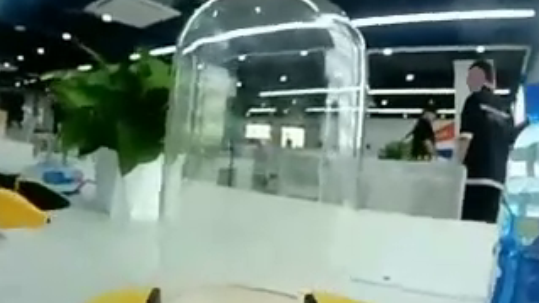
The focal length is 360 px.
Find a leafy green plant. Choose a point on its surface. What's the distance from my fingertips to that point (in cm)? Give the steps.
Where the fingertips would meet: pixel (260, 267), depth ≈ 12.8 cm
Leafy green plant: pixel (112, 105), depth ≈ 57.1 cm
Ahead = object depth - fingertip depth = 57.1 - 12.8 = 44.3 cm
Right of the fingertips ≈ -20.7 cm
Down from the fingertips ≈ -8.1 cm
Distance = √(ahead² + right² + down²) = √(44.3² + (-20.7)² + (-8.1)²) = 49.6 cm
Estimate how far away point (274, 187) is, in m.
0.229
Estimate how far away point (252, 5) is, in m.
0.233
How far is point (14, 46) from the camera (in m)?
4.755
